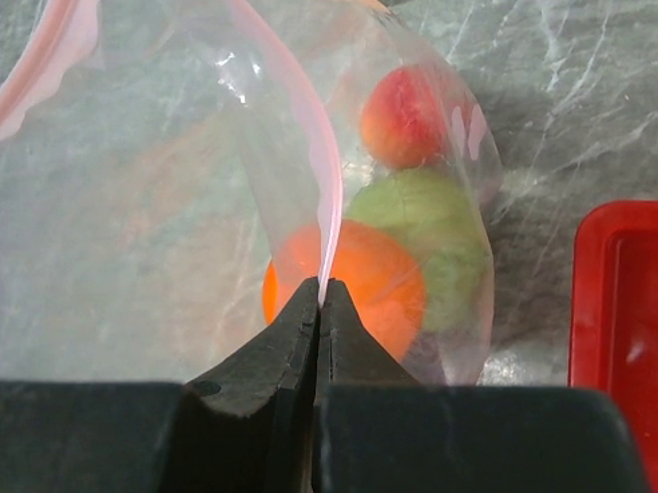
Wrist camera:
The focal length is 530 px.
How far back from the lens is pixel 123,233? Report lengths in mm.
511

distance pixel 155,199 and pixel 42,460
Report lengths in mm.
482

Tell me the distance from the camera to pixel 155,199. Report lengths in mm.
489

Check which of pixel 440,349 and pixel 166,38 is farther from the camera.
pixel 166,38

How far do you reckon pixel 166,38 is from pixel 440,349? Report lengths in mm.
399

Guess how far pixel 42,460 is from the lens. Report lengths in mm.
32

Need depth of pixel 385,203 from the camera. Report lengths in mm.
244

